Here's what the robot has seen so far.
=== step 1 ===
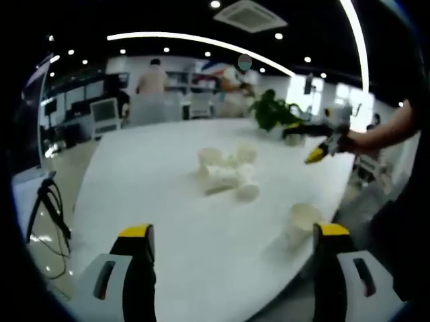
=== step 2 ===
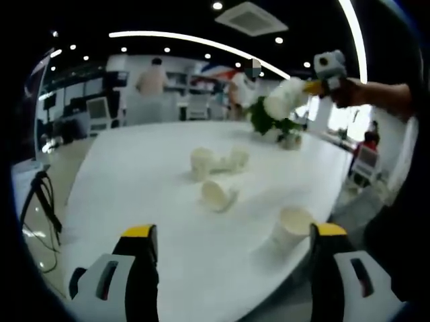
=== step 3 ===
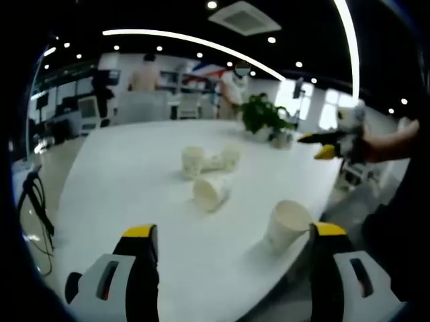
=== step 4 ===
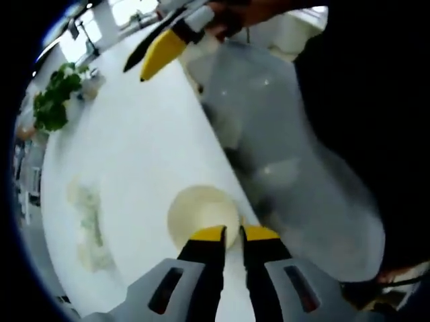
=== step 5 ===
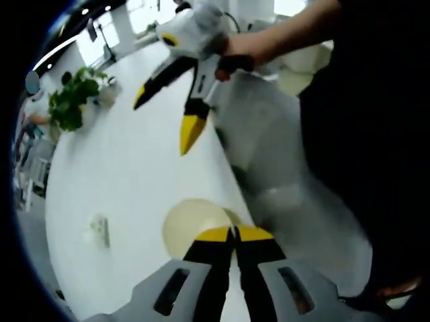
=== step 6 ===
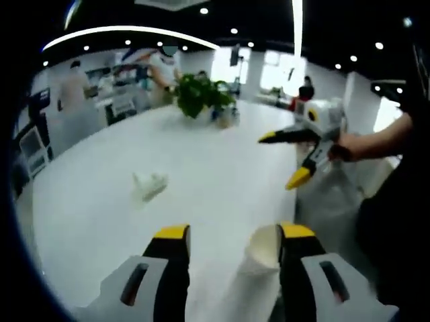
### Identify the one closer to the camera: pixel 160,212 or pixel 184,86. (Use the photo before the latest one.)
pixel 160,212

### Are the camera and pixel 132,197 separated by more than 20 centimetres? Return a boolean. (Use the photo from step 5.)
true

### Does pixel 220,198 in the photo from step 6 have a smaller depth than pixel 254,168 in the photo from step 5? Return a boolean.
false

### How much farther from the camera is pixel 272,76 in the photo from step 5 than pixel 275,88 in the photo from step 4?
56.7 centimetres

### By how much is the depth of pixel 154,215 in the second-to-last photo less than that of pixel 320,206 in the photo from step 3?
13.0 centimetres

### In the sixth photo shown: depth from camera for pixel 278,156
61.5 centimetres

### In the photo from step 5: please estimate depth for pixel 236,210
26.7 centimetres

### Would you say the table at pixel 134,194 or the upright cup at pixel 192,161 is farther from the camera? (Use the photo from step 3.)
the upright cup

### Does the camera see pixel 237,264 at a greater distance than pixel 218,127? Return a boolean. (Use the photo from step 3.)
false

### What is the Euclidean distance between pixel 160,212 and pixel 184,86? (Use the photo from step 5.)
43.2 centimetres

